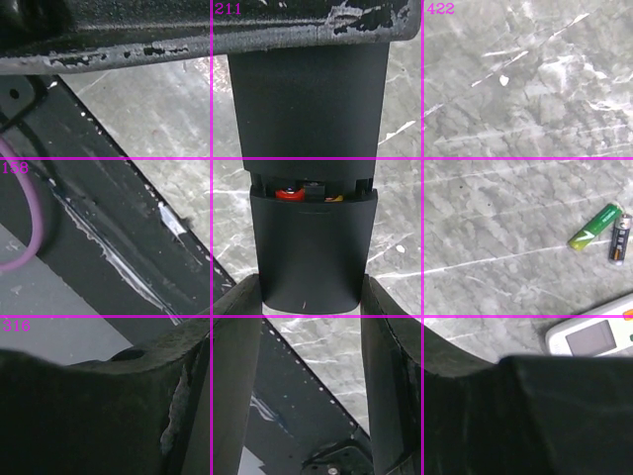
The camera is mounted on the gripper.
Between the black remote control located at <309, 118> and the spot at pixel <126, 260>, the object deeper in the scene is the spot at pixel <126, 260>.
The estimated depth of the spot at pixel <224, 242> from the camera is 0.317 metres.
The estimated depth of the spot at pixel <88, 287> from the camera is 0.330 metres.
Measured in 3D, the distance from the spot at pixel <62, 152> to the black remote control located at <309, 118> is 0.268 metres.
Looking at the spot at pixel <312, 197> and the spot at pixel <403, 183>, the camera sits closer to the spot at pixel <312, 197>.
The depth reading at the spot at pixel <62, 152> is 0.285 metres.
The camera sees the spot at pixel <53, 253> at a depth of 0.316 metres.
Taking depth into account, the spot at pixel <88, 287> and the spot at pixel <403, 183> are 0.277 metres apart.
